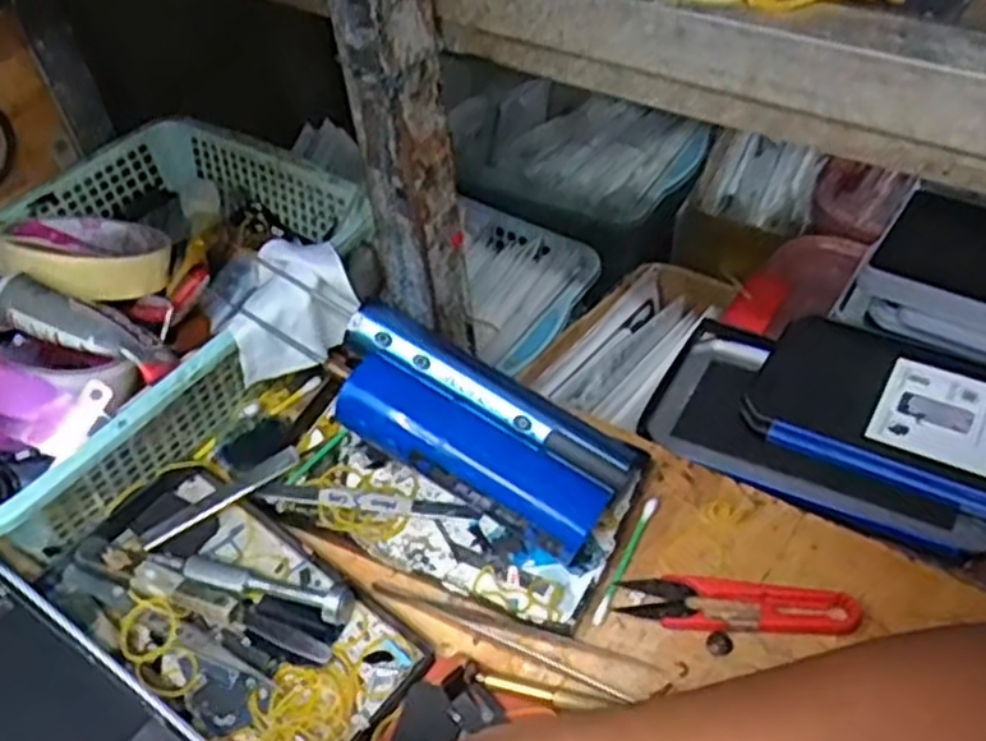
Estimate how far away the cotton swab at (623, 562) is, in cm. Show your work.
Edge pixels: (655, 497), (595, 625)
True span ≈ 6.7 cm
Apparent span = sqrt((655 - 595)^2 + (625 - 497)^2) = 141 px
Focal length ≈ 900 px
Distance = focal length * true span / apparent span = 900 * 6.7 / 141 = 42.8 cm
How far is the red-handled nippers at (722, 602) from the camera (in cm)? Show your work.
Edge pixels: (618, 589), (861, 608)
True span ≈ 10.8 cm
Apparent span = sqrt((861 - 618)^2 + (608 - 589)^2) = 244 px
Distance = focal length * true span / apparent span = 900 * 10.8 / 244 = 39.8 cm
